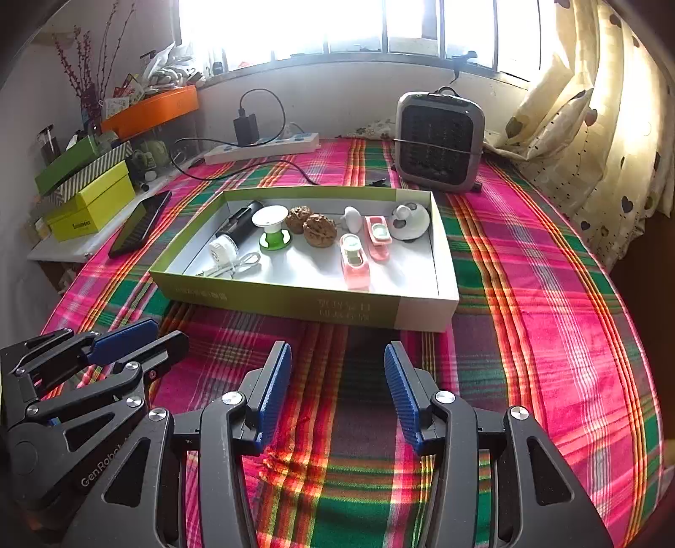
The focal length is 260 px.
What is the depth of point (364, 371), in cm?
15.6
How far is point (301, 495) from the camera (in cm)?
10.2
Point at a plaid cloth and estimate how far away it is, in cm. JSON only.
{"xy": [542, 334], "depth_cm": 15.7}
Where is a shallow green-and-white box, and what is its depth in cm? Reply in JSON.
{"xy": [406, 307], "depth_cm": 15.6}
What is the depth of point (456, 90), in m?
0.436
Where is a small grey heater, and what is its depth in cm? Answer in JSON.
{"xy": [439, 130], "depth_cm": 26.3}
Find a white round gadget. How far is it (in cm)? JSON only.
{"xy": [409, 221], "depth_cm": 23.5}
